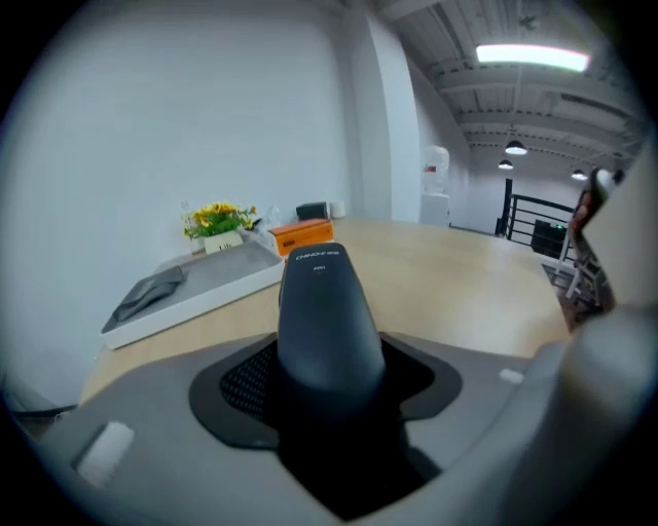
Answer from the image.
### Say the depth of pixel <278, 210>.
56.1 cm

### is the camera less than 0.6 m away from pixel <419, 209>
no

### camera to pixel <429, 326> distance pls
15.1 cm

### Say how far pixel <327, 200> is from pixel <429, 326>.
92.4 cm

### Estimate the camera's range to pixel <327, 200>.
94.3 cm

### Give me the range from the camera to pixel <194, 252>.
56.5 cm

